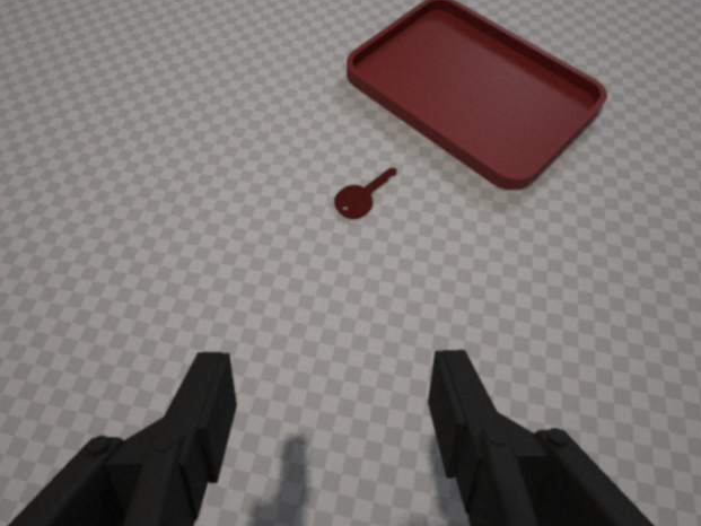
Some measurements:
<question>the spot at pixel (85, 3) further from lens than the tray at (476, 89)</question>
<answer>yes</answer>
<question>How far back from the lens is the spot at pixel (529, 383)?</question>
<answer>Approximately 25.3 cm.</answer>
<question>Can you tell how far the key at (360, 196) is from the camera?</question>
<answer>That's 30.7 cm.</answer>
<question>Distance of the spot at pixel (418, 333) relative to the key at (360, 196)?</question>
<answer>roughly 10.4 cm</answer>
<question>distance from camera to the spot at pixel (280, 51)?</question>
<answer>The depth is 37.7 cm.</answer>
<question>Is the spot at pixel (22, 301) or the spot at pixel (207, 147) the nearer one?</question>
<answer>The spot at pixel (22, 301), it seems.</answer>
